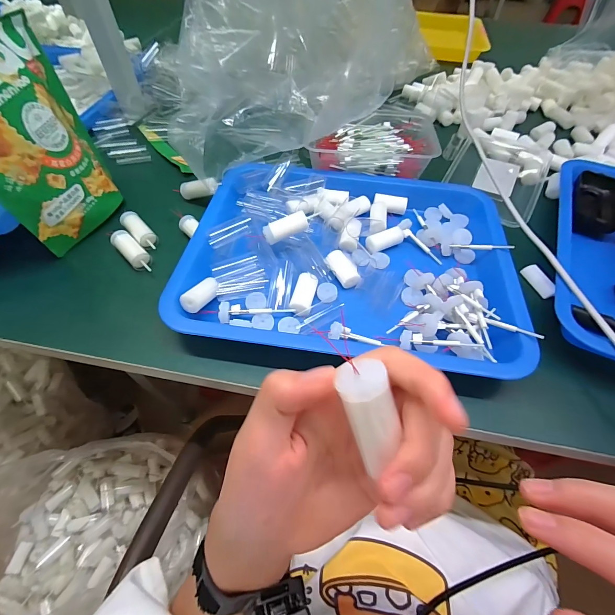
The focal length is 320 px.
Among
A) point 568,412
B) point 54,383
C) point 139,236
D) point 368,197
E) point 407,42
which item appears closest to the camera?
point 568,412

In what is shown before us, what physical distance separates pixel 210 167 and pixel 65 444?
0.668m

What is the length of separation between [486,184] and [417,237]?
0.151 meters

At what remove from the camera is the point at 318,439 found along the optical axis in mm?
146

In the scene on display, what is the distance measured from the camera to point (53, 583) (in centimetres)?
49.8

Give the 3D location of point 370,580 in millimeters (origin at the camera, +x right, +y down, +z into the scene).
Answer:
(61, 263, 309)

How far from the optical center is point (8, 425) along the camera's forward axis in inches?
22.90

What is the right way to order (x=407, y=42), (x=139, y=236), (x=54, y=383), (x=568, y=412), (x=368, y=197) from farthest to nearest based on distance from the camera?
(x=54, y=383), (x=407, y=42), (x=368, y=197), (x=139, y=236), (x=568, y=412)

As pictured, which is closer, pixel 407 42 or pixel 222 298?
pixel 222 298

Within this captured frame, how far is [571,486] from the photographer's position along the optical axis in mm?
132

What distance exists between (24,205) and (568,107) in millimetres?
835

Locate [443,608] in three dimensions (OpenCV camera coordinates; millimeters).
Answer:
(123, 272, 291)

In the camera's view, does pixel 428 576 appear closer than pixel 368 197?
Yes

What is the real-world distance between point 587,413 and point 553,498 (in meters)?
0.214

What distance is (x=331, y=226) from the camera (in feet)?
1.227

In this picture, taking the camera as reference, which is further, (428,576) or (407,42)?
(407,42)

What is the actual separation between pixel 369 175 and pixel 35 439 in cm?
76.2

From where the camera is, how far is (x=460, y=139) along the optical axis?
1.654 ft

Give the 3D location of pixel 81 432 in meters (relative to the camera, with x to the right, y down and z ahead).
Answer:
(-0.501, 0.278, 0.712)

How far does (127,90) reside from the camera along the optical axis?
1.698 ft

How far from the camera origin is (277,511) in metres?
0.140

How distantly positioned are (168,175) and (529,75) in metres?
0.694

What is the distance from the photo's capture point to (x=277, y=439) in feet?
0.440
